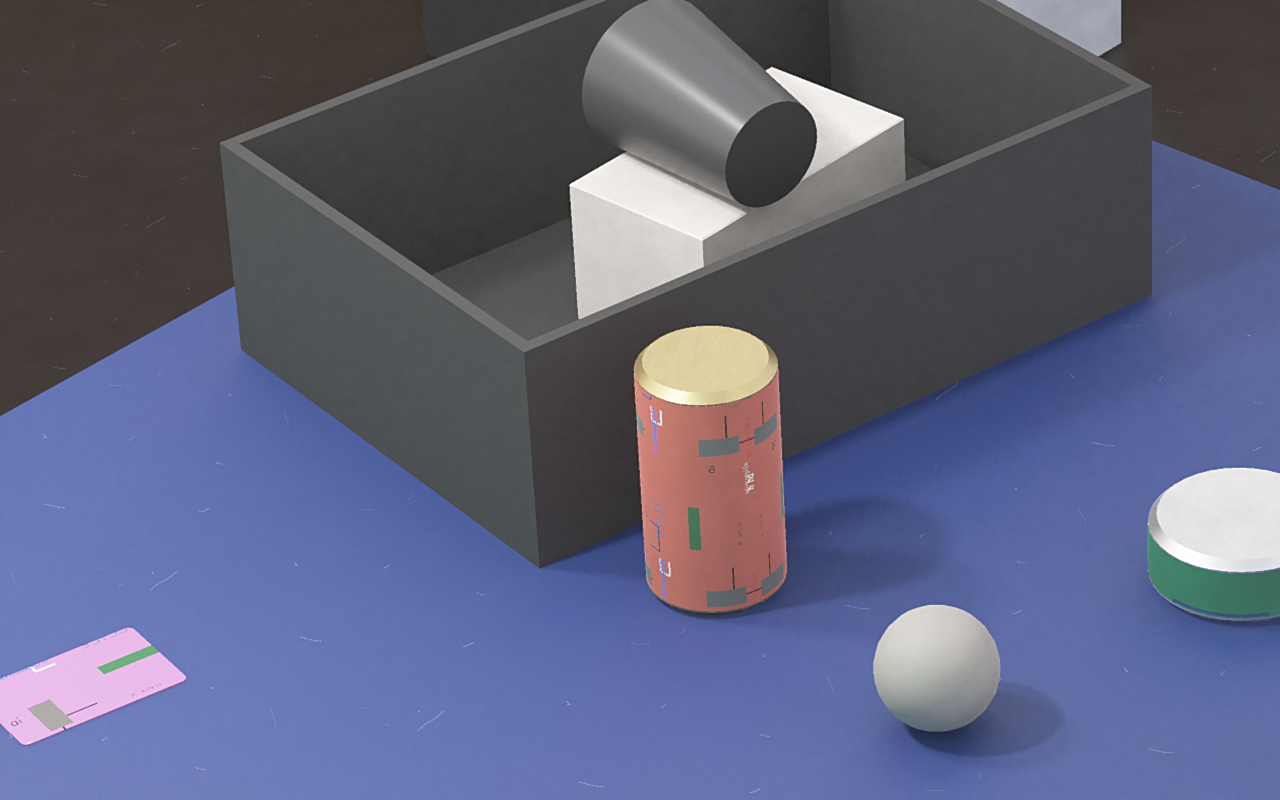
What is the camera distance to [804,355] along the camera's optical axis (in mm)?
2657

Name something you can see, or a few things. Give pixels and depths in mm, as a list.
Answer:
- cup (696, 105): 2698 mm
- can (711, 469): 2520 mm

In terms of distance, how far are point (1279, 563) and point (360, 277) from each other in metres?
0.47

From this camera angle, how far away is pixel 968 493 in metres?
2.64

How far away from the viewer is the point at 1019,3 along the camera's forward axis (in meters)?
4.18

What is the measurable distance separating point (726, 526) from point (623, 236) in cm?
24.9

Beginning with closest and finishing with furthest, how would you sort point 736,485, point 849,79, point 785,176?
point 736,485 → point 785,176 → point 849,79

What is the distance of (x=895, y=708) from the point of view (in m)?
2.46

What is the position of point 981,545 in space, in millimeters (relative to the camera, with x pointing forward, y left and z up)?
(2606, -161, -69)

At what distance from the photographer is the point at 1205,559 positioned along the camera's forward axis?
2526mm

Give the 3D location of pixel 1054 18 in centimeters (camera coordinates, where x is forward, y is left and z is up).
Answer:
(422.1, -31.6, 29.1)

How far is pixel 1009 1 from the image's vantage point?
4.17 m

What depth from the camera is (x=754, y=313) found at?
2.62 m

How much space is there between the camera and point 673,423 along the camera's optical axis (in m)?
2.51

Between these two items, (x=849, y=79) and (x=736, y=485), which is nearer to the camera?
(x=736, y=485)

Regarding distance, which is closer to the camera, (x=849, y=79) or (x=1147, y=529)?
(x=1147, y=529)

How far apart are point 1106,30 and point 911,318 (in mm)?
1622

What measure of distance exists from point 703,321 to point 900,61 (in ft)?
1.10
